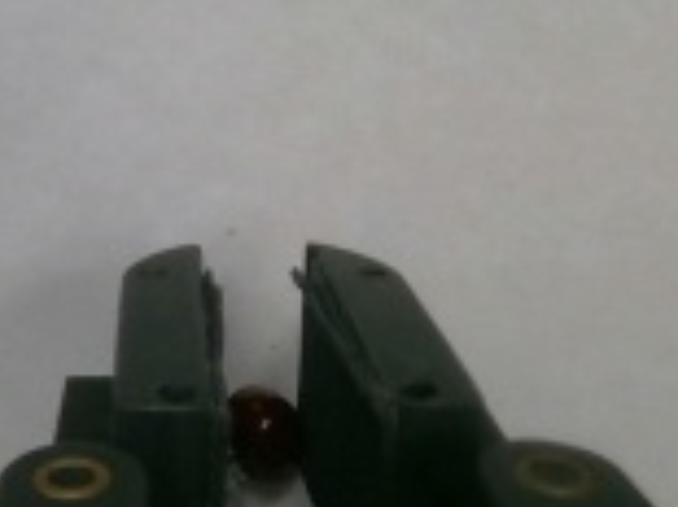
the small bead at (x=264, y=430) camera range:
97mm
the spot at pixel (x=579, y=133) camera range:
142mm
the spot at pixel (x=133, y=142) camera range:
124mm
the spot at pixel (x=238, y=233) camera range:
123mm
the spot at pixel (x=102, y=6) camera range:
132mm
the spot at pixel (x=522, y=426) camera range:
122mm
